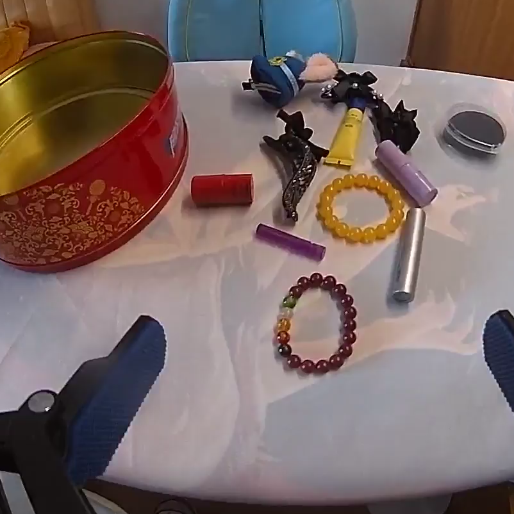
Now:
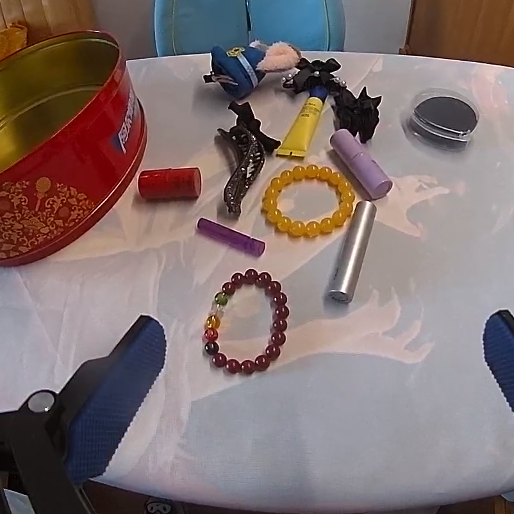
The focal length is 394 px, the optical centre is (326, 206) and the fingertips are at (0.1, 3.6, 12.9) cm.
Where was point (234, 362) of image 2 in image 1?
[309, 362]
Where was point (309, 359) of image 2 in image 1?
[379, 356]
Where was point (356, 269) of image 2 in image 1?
[415, 270]
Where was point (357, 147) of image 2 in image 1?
[403, 158]
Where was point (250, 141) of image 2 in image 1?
[303, 149]
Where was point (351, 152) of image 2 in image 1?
[398, 162]
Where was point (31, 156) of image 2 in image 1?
[88, 157]
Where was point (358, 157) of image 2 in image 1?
[405, 167]
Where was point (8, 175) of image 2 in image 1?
[61, 176]
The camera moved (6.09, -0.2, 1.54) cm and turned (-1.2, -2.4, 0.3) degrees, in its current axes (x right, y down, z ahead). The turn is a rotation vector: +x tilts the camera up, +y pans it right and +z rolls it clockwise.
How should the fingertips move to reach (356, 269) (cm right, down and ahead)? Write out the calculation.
Same point in image 1: (415, 270)
Lens distortion: small
Corrected for the turn = (415, 270) rotated by (1.2, 2.4, -0.3) degrees = (433, 262)
Parallax in x = 433 − 356 = 77 px
Pixels from centre = 433 − 326 = 107 px
Depth = (focal length × move right − pixels from centre × move ahead) ÷ parallax = (394 × 6.09 − 107 × 1.54) ÷ 77 = (2399.46 − 164.78) ÷ 77 = 2234.68 ÷ 77 = 29.0 cm
Right of the camera = (x − centre x) × depth ÷ focal length = (356 − 326) × 29.0 ÷ 394 = 2.2 cm
Down from the camera = (y − centre y) × depth ÷ focal length = (269 − 206) × 29.0 ÷ 394 = 4.6 cm
Offset = (right, down, depth) − fingertips = (2.2, 4.6, 29.0) − (0.1, 3.6, 12.9) = (2.1, 1.0, 16.1) cm
Is that point where the fingertips would close? no
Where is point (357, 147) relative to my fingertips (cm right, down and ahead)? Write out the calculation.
Same point in image 1: (403, 158)
Lens distortion: small
Corrected for the turn = (403, 158) rotated by (1.2, 2.4, -0.3) degrees = (420, 149)
Parallax in x = 420 − 357 = 63 px
Pixels from centre = 420 − 326 = 94 px
Depth = (focal length × move right − pixels from centre × move ahead) ÷ parallax = (394 × 6.09 − 94 × 1.54) ÷ 63 = (2399.46 − 144.76) ÷ 63 = 2254.7 ÷ 63 = 35.8 cm
Right of the camera = (x − centre x) × depth ÷ focal length = (357 − 326) × 35.8 ÷ 394 = 2.8 cm
Down from the camera = (y − centre y) × depth ÷ focal length = (147 − 206) × 35.8 ÷ 394 = -5.4 cm
Offset = (right, down, depth) − fingertips = (2.8, -5.4, 35.8) − (0.1, 3.6, 12.9) = (2.7, -9.0, 22.9) cm
Is that point where the fingertips would close? no
